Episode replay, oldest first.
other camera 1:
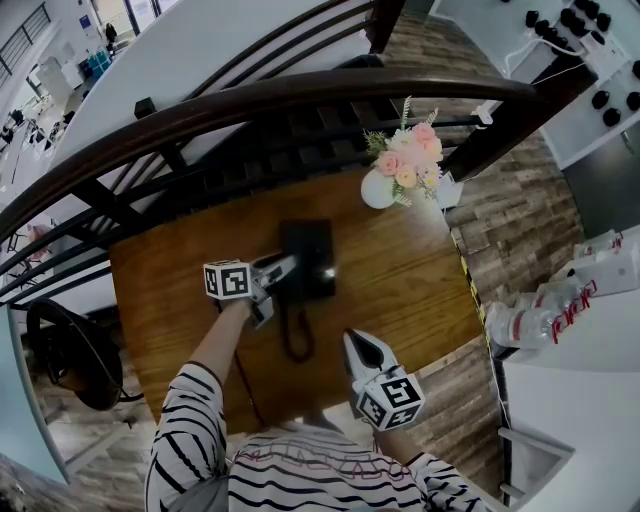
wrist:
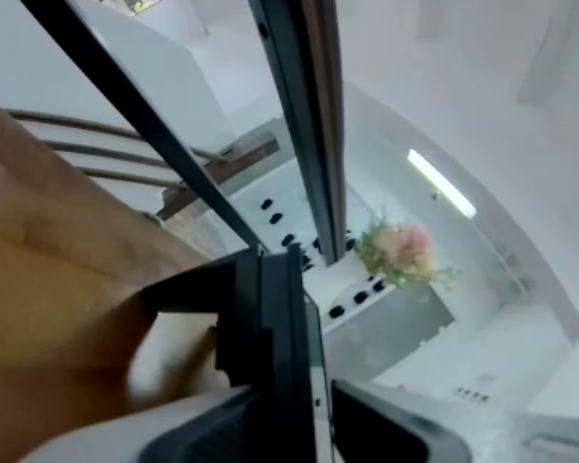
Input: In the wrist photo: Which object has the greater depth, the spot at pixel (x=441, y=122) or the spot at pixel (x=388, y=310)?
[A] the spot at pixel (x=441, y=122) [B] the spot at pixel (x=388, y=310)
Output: B
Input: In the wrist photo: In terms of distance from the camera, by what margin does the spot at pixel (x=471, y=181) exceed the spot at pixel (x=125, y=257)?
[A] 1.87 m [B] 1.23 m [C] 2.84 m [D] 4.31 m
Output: B
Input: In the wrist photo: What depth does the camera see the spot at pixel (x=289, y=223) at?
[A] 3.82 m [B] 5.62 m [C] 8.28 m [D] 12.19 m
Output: A
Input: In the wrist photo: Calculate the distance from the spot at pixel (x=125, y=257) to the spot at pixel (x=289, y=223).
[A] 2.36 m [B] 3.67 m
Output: B
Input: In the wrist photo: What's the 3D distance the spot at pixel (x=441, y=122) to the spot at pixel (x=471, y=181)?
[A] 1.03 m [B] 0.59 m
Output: B
